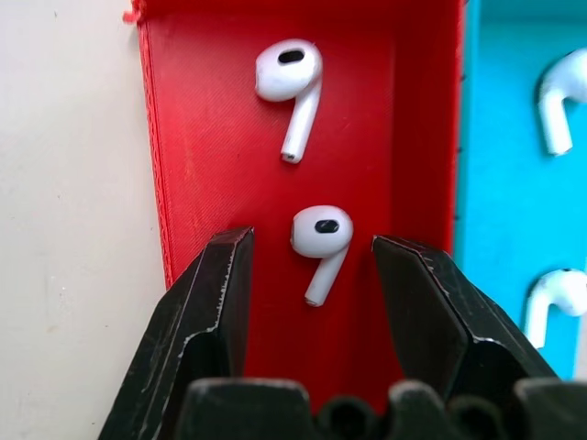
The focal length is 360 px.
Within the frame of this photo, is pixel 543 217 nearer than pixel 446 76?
No

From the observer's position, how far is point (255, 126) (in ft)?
0.337

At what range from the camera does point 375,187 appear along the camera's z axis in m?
0.109

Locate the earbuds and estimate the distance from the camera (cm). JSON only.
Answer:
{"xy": [322, 234], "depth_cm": 9.8}

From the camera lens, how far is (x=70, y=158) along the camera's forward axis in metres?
0.100

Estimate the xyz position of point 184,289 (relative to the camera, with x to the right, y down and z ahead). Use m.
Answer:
(-0.020, 0.013, 0.069)

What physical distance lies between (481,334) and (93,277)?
0.100m

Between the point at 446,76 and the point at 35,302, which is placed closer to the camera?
the point at 446,76

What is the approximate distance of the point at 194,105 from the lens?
10.0cm

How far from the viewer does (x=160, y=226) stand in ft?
0.338

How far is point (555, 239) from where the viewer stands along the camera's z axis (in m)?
0.124

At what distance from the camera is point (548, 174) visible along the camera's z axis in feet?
0.395

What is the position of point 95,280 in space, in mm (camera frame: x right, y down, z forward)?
(-57, 18, 105)

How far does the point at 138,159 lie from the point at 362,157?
6.5 centimetres

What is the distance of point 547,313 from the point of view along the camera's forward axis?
0.402 ft

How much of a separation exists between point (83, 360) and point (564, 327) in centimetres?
16.2
